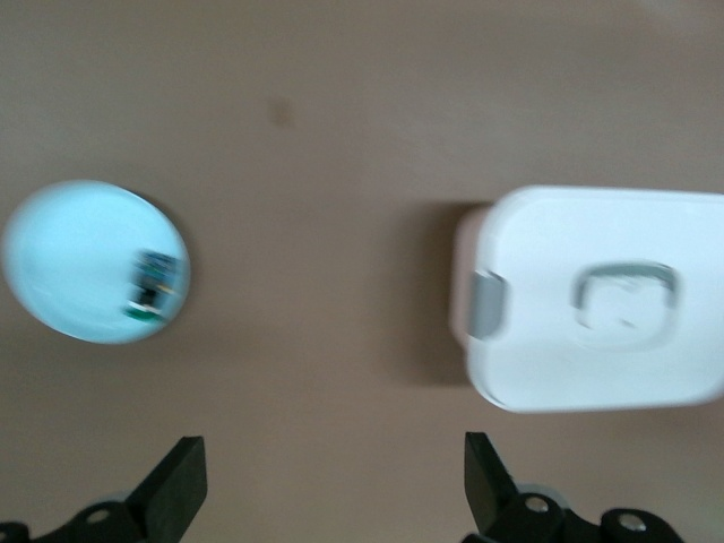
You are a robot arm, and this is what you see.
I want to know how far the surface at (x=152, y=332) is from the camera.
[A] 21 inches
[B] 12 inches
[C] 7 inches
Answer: [A] 21 inches
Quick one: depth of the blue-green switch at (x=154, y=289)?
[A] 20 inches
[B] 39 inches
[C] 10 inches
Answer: [A] 20 inches
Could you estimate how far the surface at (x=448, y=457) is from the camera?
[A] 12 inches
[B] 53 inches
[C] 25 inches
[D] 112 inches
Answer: [C] 25 inches
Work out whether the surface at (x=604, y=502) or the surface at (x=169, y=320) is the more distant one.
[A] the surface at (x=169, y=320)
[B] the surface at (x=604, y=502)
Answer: [B] the surface at (x=604, y=502)
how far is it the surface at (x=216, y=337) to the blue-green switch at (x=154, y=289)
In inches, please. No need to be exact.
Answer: 4 inches.
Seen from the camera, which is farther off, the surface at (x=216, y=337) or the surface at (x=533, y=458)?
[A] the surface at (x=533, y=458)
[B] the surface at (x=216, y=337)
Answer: [A] the surface at (x=533, y=458)
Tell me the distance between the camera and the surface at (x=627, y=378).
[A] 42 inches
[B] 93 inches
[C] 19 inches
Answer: [C] 19 inches
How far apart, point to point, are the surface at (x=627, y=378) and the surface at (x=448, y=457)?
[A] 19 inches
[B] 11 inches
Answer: [B] 11 inches
